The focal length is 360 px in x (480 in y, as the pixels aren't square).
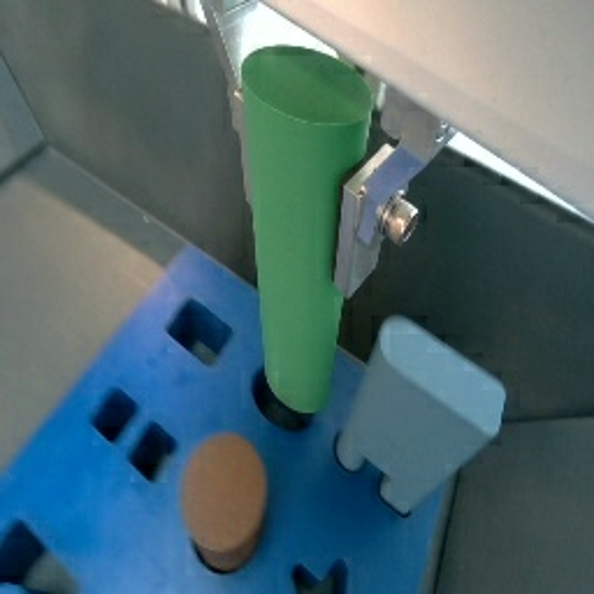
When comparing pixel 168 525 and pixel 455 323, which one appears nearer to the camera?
pixel 168 525

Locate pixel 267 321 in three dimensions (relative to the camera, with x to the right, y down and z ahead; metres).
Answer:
(-0.011, 0.009, 0.171)

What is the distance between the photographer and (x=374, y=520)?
0.706 feet

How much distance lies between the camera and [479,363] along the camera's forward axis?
0.269 meters

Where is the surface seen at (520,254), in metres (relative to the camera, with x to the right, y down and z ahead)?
(0.146, -0.020, 0.227)

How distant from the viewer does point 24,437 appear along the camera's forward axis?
26.8cm

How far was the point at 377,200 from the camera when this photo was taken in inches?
4.30

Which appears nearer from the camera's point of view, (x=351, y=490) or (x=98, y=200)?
(x=351, y=490)

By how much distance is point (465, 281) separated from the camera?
25.1 cm

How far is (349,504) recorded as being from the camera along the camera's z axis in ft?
0.717

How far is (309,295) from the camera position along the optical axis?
5.95 inches

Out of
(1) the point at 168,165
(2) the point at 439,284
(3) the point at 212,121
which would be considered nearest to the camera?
(2) the point at 439,284

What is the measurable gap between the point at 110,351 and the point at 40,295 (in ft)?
0.417

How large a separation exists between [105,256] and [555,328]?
37.3 cm

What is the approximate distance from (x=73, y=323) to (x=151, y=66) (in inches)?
6.98

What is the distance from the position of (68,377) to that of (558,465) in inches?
14.24

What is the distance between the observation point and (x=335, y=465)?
0.748ft

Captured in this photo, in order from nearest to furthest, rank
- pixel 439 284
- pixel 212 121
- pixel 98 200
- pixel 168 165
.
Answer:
pixel 439 284
pixel 212 121
pixel 168 165
pixel 98 200

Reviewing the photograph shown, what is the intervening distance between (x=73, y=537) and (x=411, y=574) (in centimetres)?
19.1

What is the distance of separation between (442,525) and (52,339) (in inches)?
13.02

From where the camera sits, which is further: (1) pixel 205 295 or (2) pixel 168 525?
(1) pixel 205 295

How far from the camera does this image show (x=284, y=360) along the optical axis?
0.181 metres

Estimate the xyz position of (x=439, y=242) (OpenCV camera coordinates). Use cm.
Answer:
(10.3, -2.8, 25.0)
